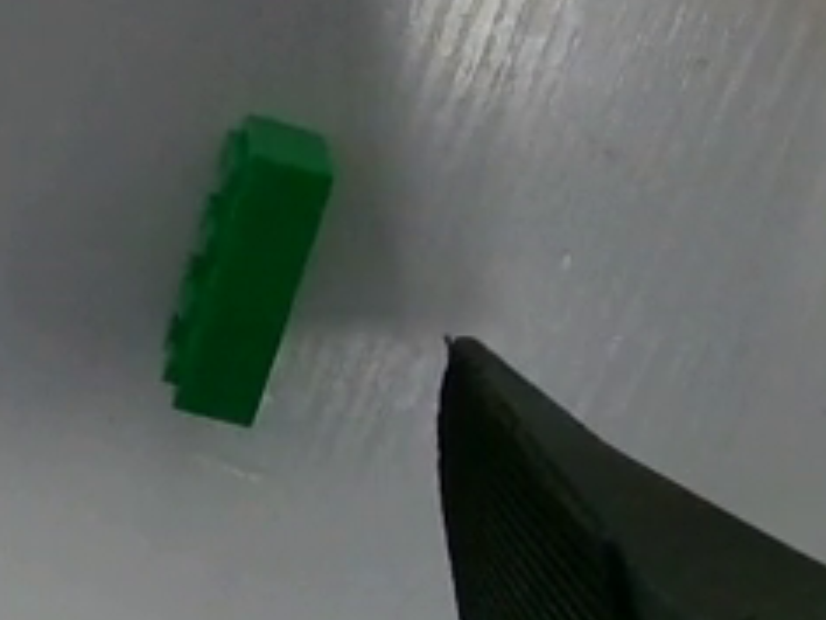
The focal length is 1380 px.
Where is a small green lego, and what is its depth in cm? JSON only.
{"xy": [278, 173], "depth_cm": 14.8}
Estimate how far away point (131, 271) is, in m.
0.166
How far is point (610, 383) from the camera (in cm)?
17.3
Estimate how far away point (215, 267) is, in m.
0.151
